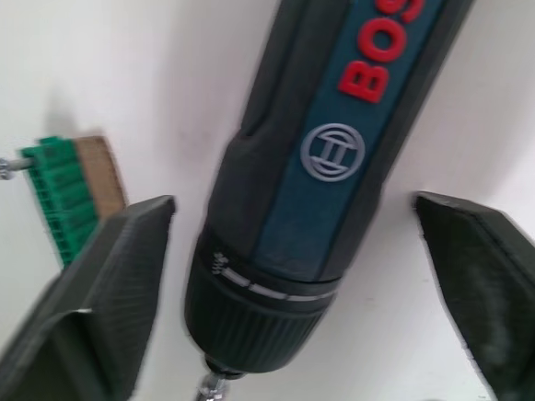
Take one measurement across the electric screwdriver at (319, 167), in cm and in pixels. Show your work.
True size ≈ 3.4 cm
Edge pixels: (239, 129), (379, 195)
Apparent size = √((379 - 239)² + (195 - 129)²) = 155 px
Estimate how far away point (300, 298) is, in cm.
8.4
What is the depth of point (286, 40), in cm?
7.1
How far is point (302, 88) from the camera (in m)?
0.07
